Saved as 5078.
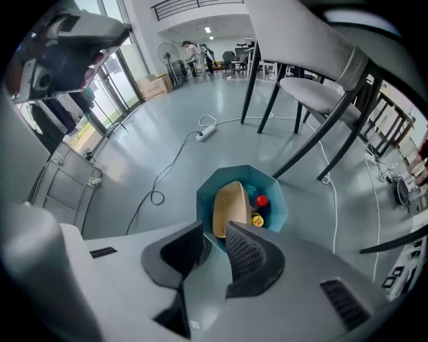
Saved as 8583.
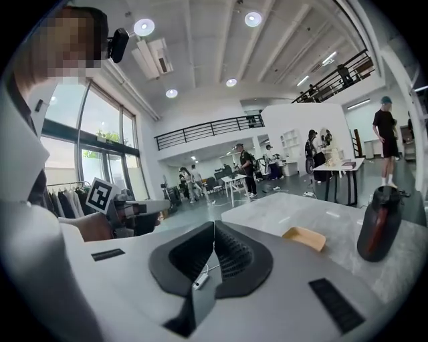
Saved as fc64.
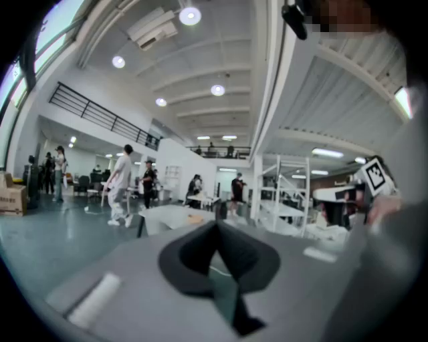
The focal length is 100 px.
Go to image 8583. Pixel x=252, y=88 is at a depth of 5.072 m.
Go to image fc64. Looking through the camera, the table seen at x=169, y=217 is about 0.953 m away.
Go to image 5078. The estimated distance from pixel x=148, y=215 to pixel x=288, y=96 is 2.162 m.
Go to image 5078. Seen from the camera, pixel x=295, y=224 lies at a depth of 0.385 m.
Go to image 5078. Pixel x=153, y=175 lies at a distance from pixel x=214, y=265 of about 0.677 m.
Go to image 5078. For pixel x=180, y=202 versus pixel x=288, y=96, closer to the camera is pixel x=180, y=202.
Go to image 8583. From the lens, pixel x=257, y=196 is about 2.792 m away.
